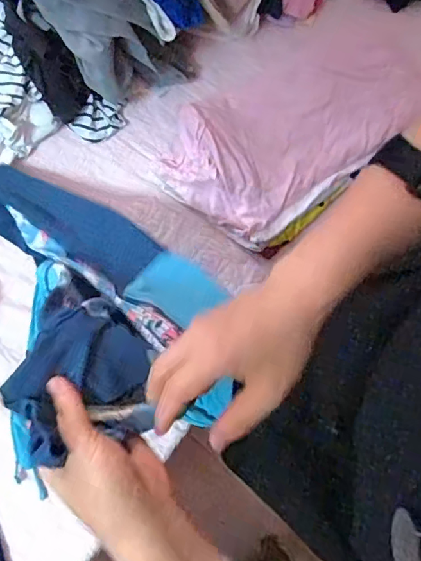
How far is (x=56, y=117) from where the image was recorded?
0.673m

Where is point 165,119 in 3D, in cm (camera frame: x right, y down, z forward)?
(-7.0, -25.5, 73.1)

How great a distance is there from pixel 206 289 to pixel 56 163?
0.348m

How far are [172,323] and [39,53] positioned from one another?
1.519 ft

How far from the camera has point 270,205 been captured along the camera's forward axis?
0.674 m

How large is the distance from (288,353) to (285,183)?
409mm

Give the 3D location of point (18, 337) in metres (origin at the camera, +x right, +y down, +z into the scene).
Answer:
(-0.259, 0.076, 0.643)

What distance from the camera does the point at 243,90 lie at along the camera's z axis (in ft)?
2.347

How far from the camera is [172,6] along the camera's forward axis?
24.33 inches

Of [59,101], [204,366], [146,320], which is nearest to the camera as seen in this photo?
[204,366]

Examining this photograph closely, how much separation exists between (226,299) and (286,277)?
0.508ft

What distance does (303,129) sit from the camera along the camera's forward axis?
28.72 inches

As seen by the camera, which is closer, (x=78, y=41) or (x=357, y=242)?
(x=357, y=242)

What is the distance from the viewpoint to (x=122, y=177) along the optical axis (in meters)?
0.702

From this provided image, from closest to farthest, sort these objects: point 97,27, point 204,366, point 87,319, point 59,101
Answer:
point 204,366
point 87,319
point 97,27
point 59,101

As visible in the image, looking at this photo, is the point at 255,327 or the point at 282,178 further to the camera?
the point at 282,178

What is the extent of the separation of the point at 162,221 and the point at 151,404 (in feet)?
1.281

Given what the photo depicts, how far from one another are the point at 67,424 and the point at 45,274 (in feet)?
0.812

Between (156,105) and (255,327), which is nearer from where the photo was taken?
(255,327)

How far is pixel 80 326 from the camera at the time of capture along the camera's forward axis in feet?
1.193

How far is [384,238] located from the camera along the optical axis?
1.077ft

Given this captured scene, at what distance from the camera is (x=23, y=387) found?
32.3 cm

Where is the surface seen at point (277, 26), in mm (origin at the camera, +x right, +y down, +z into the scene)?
(113, -421, 766)
